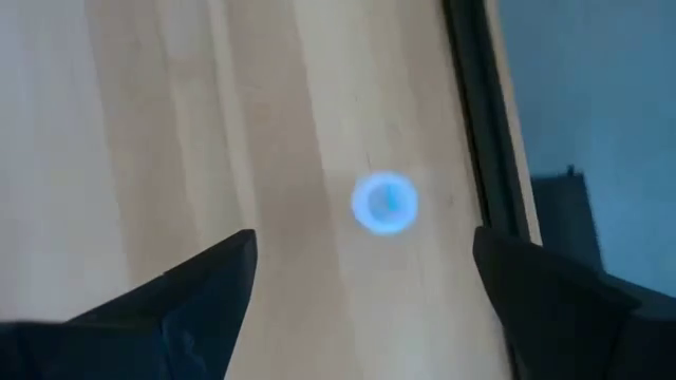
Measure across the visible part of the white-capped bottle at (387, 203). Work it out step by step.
Physical span ≈ 3.4 cm
Opposite edges: (352, 203), (417, 203)
Span in the image = 417 − 352 = 65 px
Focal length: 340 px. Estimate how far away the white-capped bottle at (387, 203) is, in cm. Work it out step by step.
Depth = focal length × physical span ÷ span in the image = 340 × 3.4 ÷ 65 = 17.8 cm
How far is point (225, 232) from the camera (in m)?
0.231
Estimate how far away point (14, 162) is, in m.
0.232
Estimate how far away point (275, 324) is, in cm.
22.8
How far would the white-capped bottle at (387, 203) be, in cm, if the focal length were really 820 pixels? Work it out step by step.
Depth = focal length × physical span ÷ span in the image = 820 × 3.4 ÷ 65 = 42.9 cm
